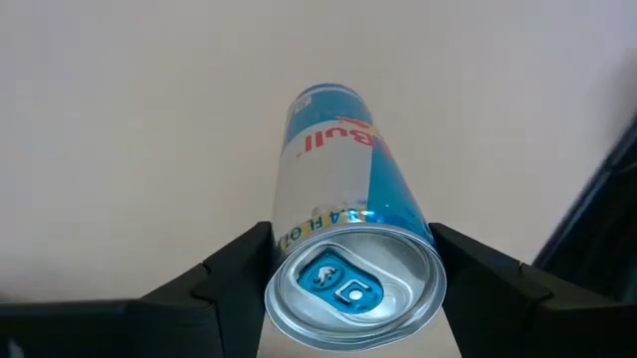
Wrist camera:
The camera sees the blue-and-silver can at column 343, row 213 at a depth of 8 cm.
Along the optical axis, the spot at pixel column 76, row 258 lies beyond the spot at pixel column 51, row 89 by 5 cm.
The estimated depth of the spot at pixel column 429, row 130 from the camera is 31 cm.
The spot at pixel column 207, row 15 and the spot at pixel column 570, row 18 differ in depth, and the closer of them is the spot at pixel column 207, row 15.
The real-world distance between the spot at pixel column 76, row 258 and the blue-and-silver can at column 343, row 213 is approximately 31 cm.
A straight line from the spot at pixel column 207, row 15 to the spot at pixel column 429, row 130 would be 22 cm long.
